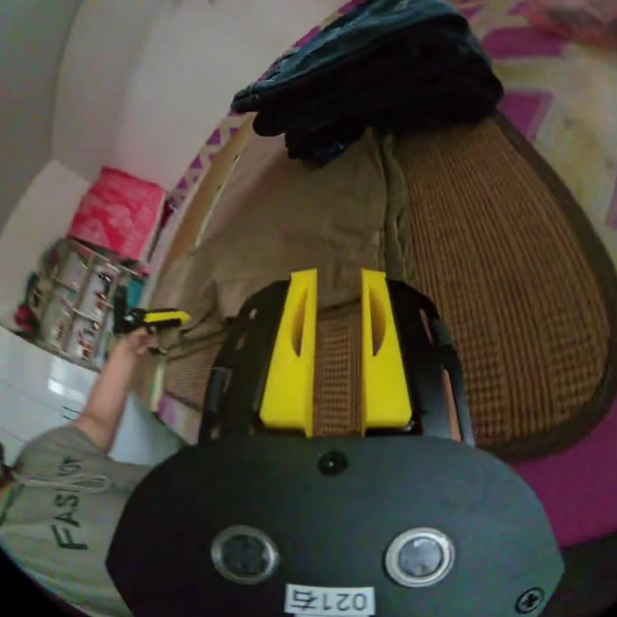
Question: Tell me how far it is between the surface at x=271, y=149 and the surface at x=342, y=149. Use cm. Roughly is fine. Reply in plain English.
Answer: The surface at x=271, y=149 and the surface at x=342, y=149 sit about 58 cm from each other.

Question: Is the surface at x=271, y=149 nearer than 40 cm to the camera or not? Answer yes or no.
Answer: no

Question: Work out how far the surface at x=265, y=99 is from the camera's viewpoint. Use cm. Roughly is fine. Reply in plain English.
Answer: The surface at x=265, y=99 appears at a camera distance of 31 cm.

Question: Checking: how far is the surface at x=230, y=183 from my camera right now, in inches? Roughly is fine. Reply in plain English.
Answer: The z-distance from the camera to the surface at x=230, y=183 is 42 in.

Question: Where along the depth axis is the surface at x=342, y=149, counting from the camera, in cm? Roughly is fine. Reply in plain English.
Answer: The surface at x=342, y=149 sits 38 cm from the camera.

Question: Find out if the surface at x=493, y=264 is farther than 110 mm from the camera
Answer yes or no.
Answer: yes

